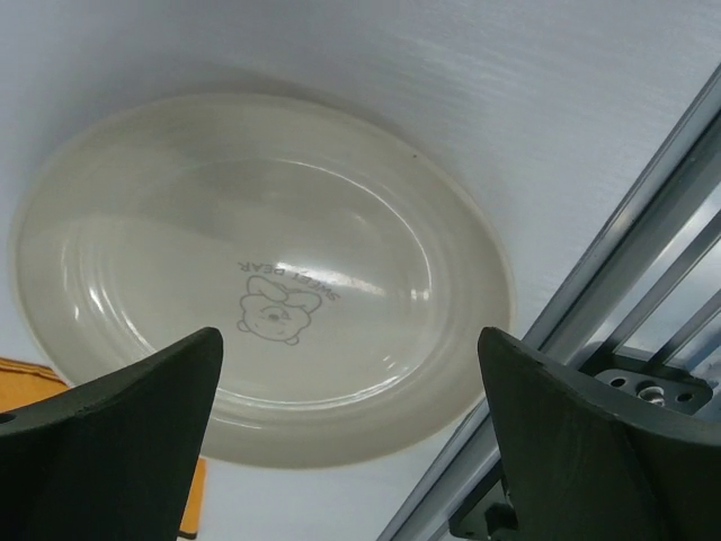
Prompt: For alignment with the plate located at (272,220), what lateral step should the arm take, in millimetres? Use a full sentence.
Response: The arm's lateral step to align the jaws with the plate located at (272,220) is 31mm left.

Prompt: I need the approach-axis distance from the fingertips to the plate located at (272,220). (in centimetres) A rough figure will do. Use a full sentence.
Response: In the pointing direction, the distance still to close between the jaws and the plate located at (272,220) is 5cm.

